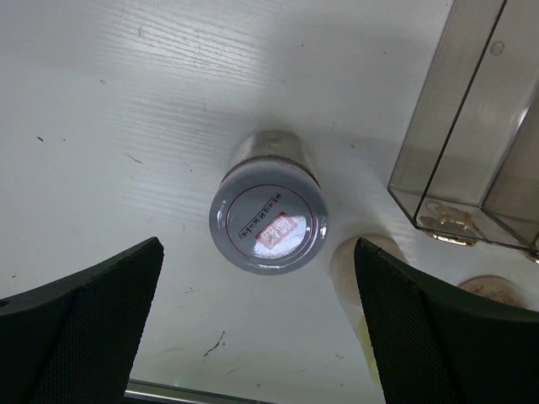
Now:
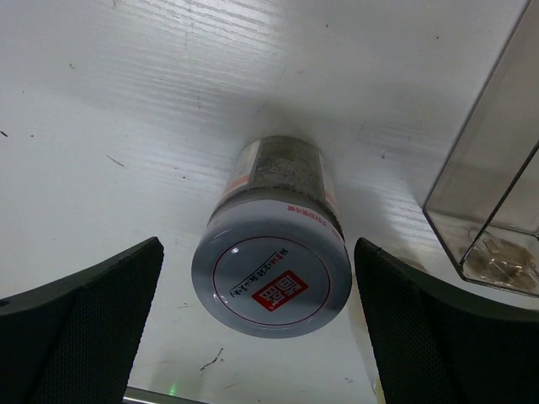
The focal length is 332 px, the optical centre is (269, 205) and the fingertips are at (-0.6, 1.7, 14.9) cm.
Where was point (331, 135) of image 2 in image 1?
[310, 129]
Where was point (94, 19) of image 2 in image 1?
[120, 45]
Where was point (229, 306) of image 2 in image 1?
[238, 247]
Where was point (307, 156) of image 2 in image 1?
[293, 142]
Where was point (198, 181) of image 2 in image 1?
[202, 172]
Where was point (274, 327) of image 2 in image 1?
[271, 264]
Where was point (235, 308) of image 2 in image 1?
[242, 248]
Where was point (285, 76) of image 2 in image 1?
[272, 84]
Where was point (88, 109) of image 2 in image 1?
[112, 116]
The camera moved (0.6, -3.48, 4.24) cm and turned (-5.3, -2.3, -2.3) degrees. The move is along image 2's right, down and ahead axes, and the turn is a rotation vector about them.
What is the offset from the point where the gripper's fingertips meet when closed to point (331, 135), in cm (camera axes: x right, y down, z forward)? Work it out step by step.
Same point in image 1: (310, 129)
Lens distortion: small
Without the rotation = (310, 129) rotated by (5.3, 2.3, 2.3) degrees = (329, 97)
Disparity in y = 97 - 135 = -38 px
Pixels from centre = 97 - 205 = -108 px
Depth = (focal length * move down - pixels from centre * move ahead) / disparity = (332 * (-3.48) - (-108) * 4.24) / (-38) = (-1155.36 - (-457.92)) / (-38) = -697.44 / (-38) = 18.4 cm
Right of the camera = (x - centre x) * depth / focal length = (331 - 269) * 18.4 / 332 = 3.4 cm
Down from the camera = (y - centre y) * depth / focal length = (135 - 205) * 18.4 / 332 = -3.9 cm
From the fingertips = (right, down, depth) - fingertips = (3.4, -3.9, 18.4) - (-0.6, 1.7, 14.9) = (4.0, -5.6, 3.5) cm
Between the fingers? no
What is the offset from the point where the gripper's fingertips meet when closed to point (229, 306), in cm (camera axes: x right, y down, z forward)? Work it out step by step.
Same point in image 1: (238, 247)
Lens distortion: small
Without the rotation = (238, 247) rotated by (5.3, 2.3, 2.3) degrees = (251, 215)
Disparity in y = 215 - 306 = -91 px
Pixels from centre = 215 - 205 = 10 px
Depth = (focal length * move down - pixels from centre * move ahead) / disparity = (332 * (-3.48) - 10 * 4.24) / (-91) = (-1155.36 - 42.4) / (-91) = -1197.76 / (-91) = 13.2 cm
Right of the camera = (x - centre x) * depth / focal length = (229 - 269) * 13.2 / 332 = -1.6 cm
Down from the camera = (y - centre y) * depth / focal length = (306 - 205) * 13.2 / 332 = 4.0 cm
From the fingertips = (right, down, depth) - fingertips = (-1.6, 4.0, 13.2) - (-0.6, 1.7, 14.9) = (-1.0, 2.3, -1.7) cm
Between the fingers? maybe
